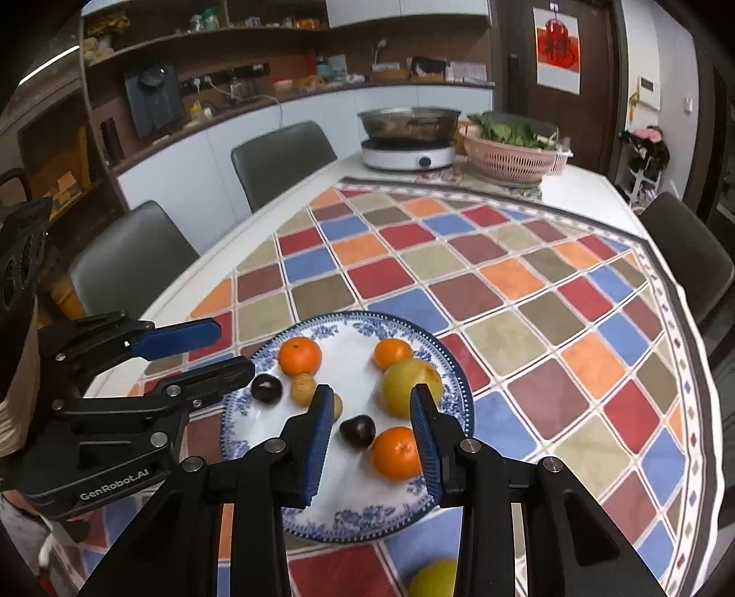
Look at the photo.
The spot at (x=232, y=320) is at a depth of 33.0 centimetres.
By my estimate, the spot at (x=558, y=378) is 22.7 centimetres from the camera.
Ranking the spot at (x=500, y=118) and the spot at (x=184, y=313) by depth, the farther comes out as the spot at (x=500, y=118).
From the lens, the spot at (x=523, y=345) is about 25.9 centimetres away.
Measured from the camera, the spot at (x=435, y=246) is 38.8 centimetres away.
From the viewpoint of this photo, the spot at (x=213, y=114) is 99.0 centimetres away.
